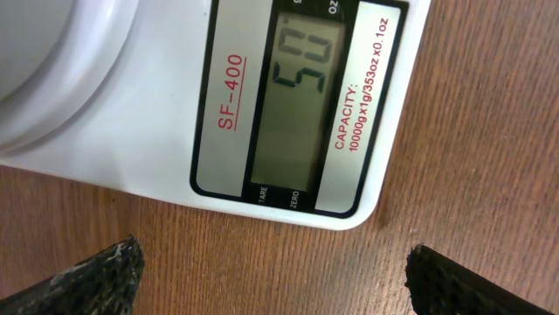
How long is the display @ column 309, row 36, as best you can tell?
Options: 8.3 cm | 3.2 cm | 5.2 cm

5.2 cm

